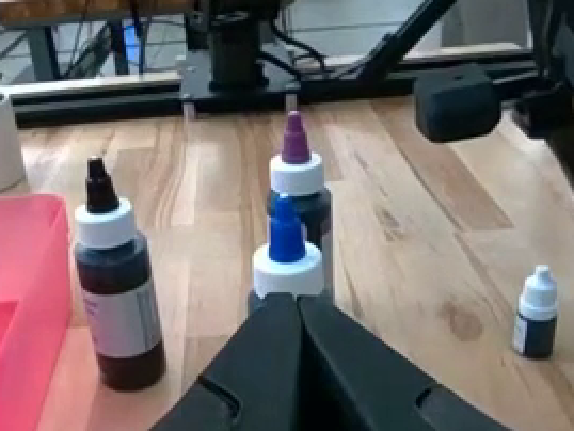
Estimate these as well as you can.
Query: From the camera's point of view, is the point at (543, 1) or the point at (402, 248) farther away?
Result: point at (402, 248)
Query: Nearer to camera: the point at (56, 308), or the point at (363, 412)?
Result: point at (363, 412)
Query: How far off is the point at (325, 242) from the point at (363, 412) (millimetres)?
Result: 306
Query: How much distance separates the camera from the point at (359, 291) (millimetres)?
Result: 418
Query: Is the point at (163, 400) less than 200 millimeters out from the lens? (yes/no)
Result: no
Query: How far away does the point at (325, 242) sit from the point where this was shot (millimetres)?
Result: 373
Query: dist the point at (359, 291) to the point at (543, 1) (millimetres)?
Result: 187
